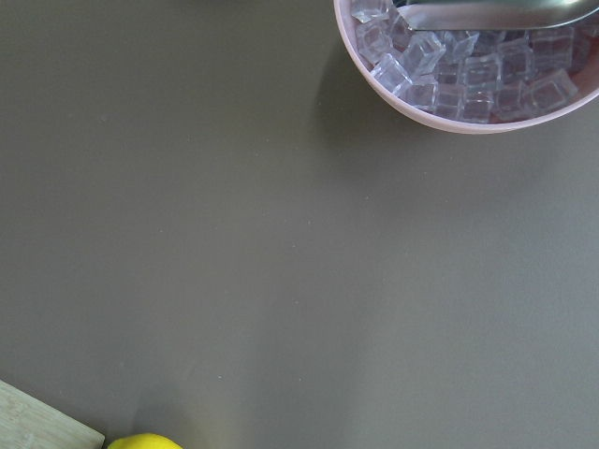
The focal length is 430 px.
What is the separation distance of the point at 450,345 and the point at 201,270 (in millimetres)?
221

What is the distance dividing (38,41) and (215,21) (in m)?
0.189

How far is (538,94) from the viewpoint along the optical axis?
291 mm

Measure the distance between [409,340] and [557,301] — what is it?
0.387ft

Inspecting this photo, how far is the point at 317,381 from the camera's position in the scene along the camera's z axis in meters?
0.366

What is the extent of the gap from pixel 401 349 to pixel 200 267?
18.8cm

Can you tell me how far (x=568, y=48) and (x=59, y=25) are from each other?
455 mm

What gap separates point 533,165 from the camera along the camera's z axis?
349 millimetres

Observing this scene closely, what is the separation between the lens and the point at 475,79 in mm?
311

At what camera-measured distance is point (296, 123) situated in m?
0.385

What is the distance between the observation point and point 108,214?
410 mm

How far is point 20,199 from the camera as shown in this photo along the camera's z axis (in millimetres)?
427

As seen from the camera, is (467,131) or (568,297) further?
(568,297)

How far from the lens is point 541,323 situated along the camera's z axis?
339mm

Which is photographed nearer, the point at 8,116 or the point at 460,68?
the point at 460,68

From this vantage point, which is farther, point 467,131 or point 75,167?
point 75,167

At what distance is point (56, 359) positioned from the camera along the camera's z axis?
16.10 inches

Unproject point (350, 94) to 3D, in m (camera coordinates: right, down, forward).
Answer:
(0.044, -0.112, 0.378)

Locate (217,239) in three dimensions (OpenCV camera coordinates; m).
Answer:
(-0.075, 0.015, 0.390)

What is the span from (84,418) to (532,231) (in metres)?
0.426

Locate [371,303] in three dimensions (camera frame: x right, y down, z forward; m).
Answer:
(0.059, 0.067, 0.363)

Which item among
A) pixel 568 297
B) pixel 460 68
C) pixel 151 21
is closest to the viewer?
pixel 460 68

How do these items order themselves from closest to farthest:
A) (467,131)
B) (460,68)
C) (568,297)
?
(467,131) < (460,68) < (568,297)
